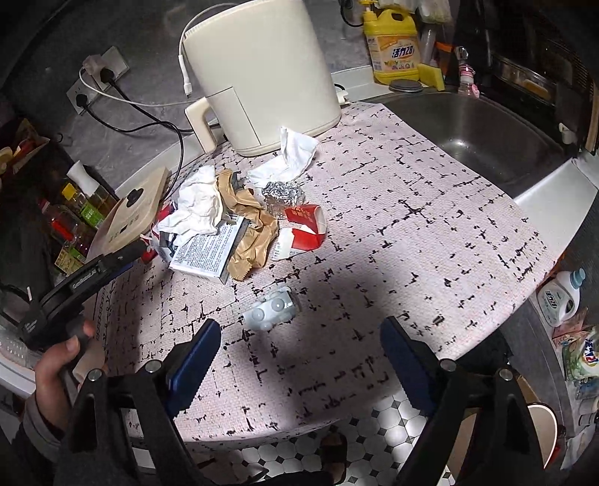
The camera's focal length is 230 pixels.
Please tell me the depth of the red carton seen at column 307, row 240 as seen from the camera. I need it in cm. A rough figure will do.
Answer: That's 22 centimeters.
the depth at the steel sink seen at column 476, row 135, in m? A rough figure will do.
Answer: It's about 0.38 meters away.
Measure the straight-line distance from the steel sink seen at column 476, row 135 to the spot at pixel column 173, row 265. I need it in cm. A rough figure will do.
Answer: Roughly 67 centimeters in a straight line.
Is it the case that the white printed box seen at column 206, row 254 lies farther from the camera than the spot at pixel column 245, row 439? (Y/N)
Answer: Y
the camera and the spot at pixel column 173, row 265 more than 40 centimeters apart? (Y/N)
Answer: N
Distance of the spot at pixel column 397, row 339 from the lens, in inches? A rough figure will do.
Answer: 4 inches, roughly.
